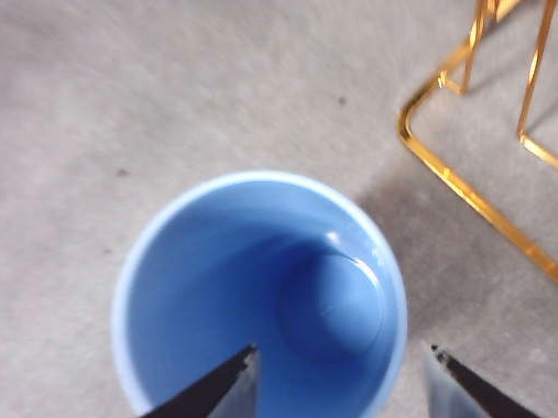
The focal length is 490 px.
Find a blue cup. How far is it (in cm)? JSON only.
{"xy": [261, 257], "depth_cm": 20.3}
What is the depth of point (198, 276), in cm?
17.2
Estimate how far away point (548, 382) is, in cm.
22.3
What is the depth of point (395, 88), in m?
0.24
